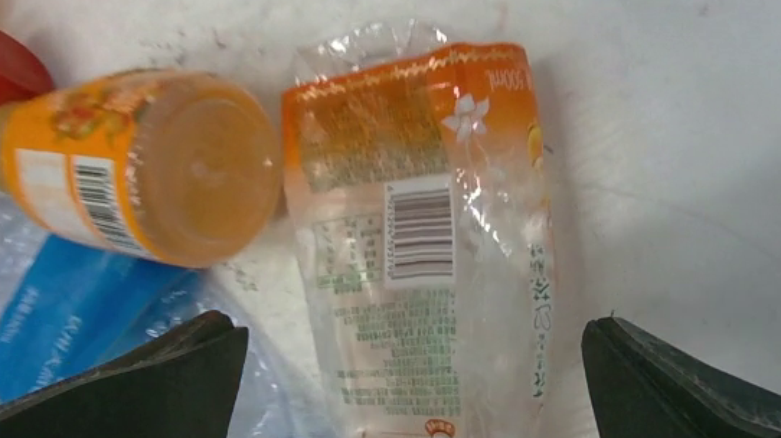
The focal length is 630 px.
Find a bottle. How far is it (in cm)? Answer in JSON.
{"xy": [133, 159], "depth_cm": 17.6}
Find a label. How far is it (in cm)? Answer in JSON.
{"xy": [69, 130], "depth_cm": 18.8}
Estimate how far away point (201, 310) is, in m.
0.246
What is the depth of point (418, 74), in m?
0.178
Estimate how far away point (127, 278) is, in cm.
23.8
